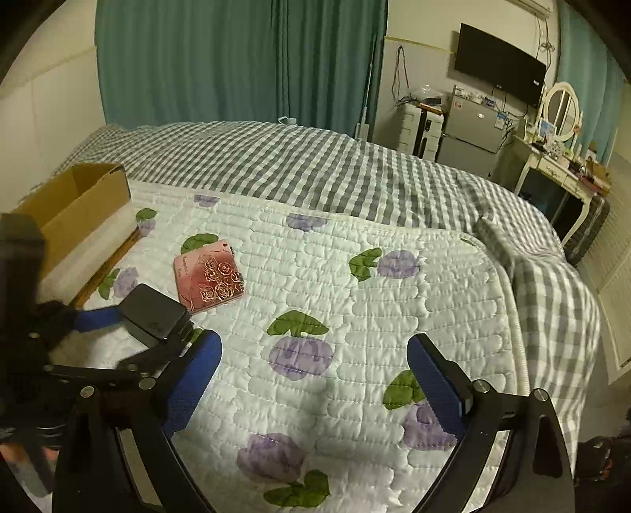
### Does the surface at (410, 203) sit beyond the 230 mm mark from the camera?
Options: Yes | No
Yes

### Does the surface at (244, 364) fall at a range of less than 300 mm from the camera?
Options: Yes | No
Yes

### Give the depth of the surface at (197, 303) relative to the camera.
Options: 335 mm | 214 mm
214 mm

